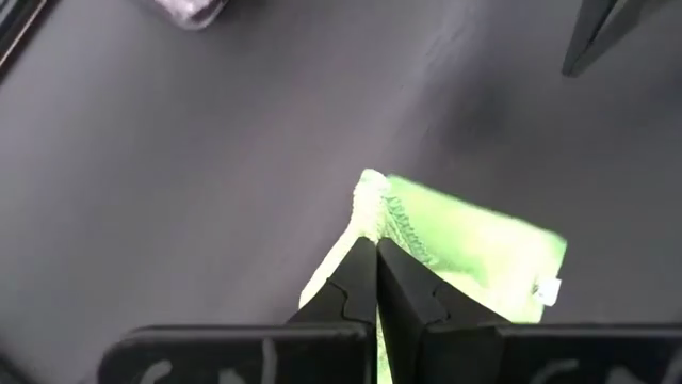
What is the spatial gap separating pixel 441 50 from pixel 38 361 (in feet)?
1.661

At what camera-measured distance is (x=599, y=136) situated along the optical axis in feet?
1.013

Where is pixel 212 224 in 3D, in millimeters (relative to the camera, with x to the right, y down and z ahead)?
(-129, 29, 339)

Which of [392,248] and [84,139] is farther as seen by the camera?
[84,139]

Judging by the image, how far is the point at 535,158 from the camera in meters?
0.314

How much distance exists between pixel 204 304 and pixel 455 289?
0.320 m

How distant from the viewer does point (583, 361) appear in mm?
36

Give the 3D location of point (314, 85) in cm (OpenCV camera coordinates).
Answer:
(-2.8, -10.7, 33.9)

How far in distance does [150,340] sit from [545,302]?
33.8 centimetres

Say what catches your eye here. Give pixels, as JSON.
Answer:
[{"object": "green towel", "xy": [372, 206]}]

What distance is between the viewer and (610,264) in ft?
0.986

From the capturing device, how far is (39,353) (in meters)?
0.347

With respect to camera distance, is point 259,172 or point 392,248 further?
point 259,172

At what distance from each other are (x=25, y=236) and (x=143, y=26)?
0.253 m

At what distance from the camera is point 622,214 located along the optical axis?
0.302 meters

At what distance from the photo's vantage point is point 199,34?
354 millimetres

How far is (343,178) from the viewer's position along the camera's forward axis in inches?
13.00

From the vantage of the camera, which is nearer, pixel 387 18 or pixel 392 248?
pixel 392 248
